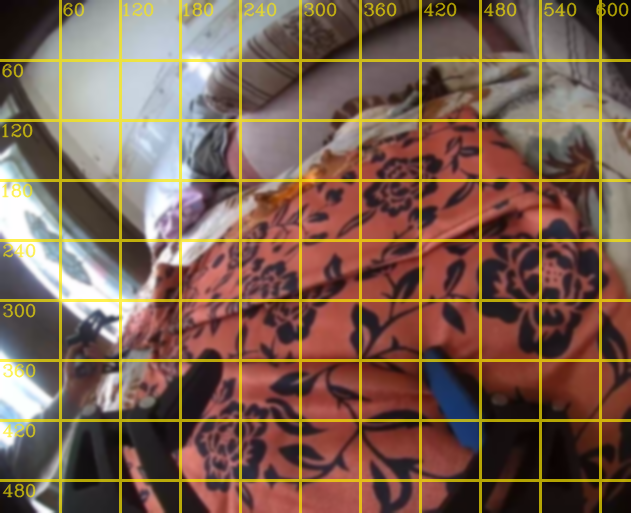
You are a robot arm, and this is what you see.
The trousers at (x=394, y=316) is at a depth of 12.3 centimeters.
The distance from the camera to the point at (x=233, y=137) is 52.1 centimeters.
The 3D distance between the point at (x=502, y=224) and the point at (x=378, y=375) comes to 10.7 centimeters.
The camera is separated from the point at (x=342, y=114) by 39.1 centimeters.
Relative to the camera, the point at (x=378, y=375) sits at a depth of 10.3 centimeters.
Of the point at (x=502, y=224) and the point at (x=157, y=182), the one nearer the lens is the point at (x=502, y=224).
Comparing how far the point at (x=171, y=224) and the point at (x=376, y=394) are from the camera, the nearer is the point at (x=376, y=394).
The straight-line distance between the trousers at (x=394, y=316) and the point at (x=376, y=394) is 4.3 centimeters.
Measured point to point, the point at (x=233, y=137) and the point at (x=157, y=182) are 46.5 centimeters apart.
